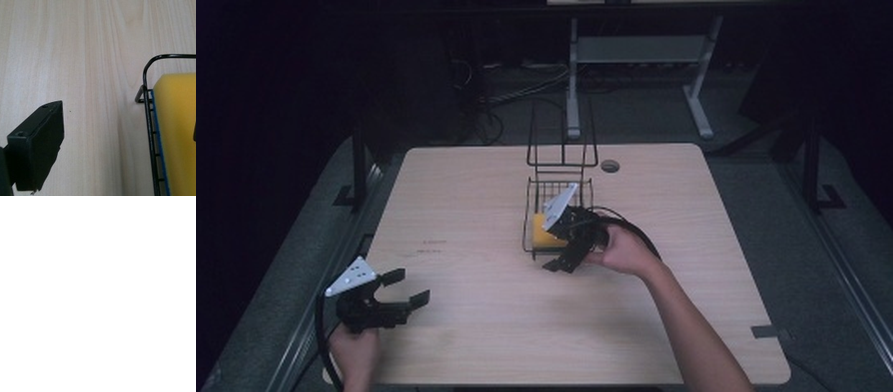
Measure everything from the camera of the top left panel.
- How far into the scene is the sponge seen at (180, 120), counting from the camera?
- About 11.1 centimeters.
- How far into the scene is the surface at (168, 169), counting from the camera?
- About 11.4 centimeters.
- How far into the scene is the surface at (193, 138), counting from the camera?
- About 10.6 centimeters.
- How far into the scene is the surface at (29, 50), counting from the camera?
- About 20.0 centimeters.
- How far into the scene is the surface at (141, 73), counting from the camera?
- About 19.1 centimeters.
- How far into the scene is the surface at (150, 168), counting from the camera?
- About 16.0 centimeters.
